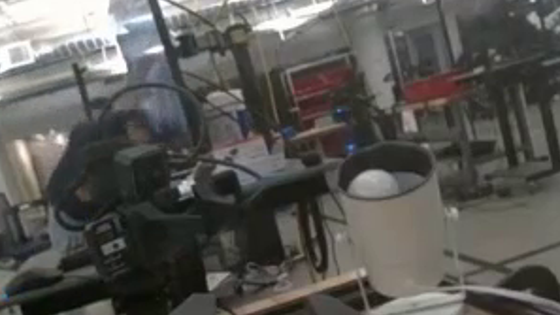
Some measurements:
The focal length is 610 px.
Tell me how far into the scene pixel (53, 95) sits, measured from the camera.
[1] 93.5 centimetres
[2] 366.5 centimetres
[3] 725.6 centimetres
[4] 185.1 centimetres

[2] 366.5 centimetres

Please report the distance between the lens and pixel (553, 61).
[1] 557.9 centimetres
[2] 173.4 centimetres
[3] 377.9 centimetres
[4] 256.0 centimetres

[3] 377.9 centimetres

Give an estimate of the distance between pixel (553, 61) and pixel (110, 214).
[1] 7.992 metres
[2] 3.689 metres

[2] 3.689 metres

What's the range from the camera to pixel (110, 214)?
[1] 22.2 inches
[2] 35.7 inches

[1] 22.2 inches

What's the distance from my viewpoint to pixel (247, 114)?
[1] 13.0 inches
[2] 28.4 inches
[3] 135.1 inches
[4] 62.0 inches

[4] 62.0 inches

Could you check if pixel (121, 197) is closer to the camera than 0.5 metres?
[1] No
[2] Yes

[1] No

